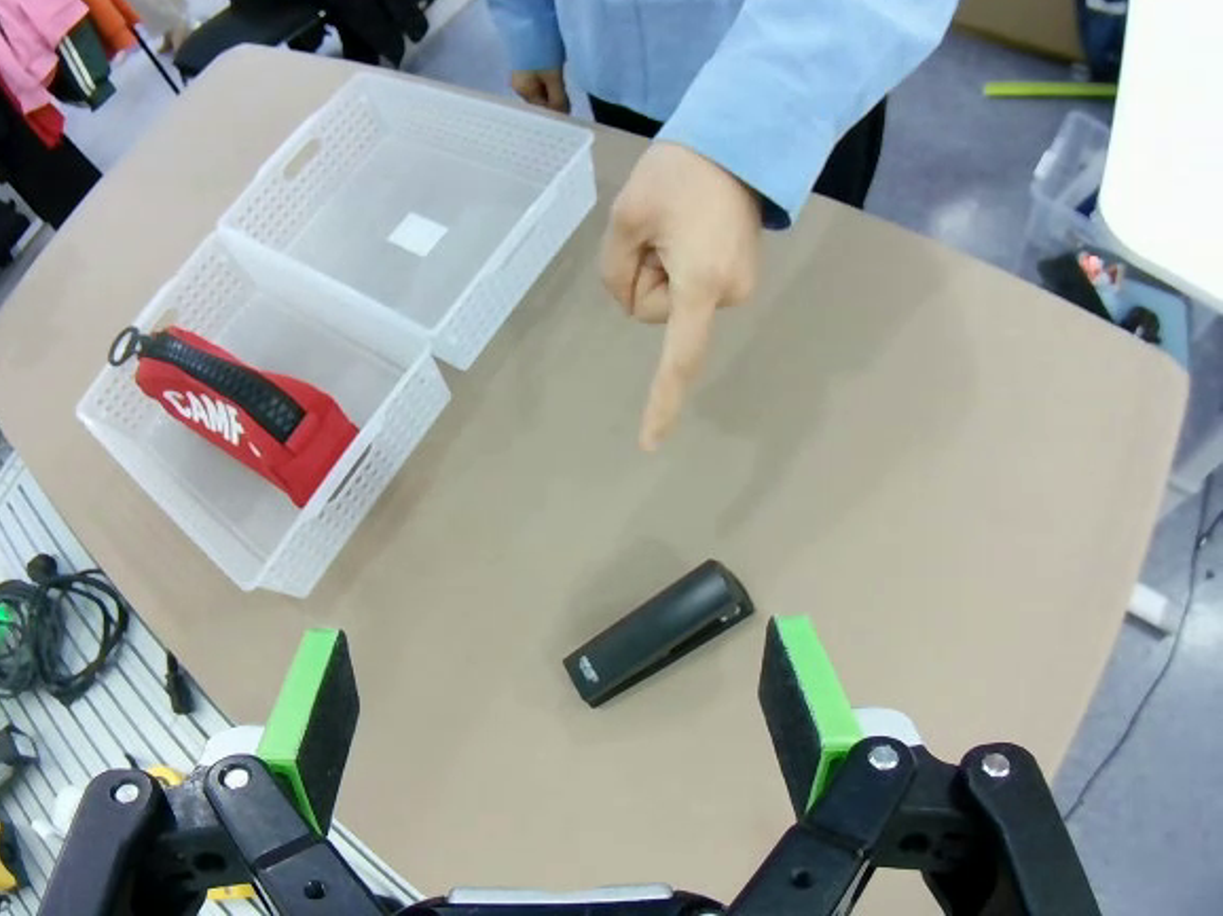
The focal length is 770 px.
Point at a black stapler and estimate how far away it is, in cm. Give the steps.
Pixel: (656, 631)
Edge pixels: (573, 687), (739, 581)
Apparent size = √((739 - 573)² + (687 - 581)²) = 197 px
Actual size ≈ 11.6 cm
Depth = focal length · actual size / apparent size = 770 · 11.6 / 197 = 45.3 cm
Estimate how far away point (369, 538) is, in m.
0.56
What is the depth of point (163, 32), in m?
2.83
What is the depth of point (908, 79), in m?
1.81
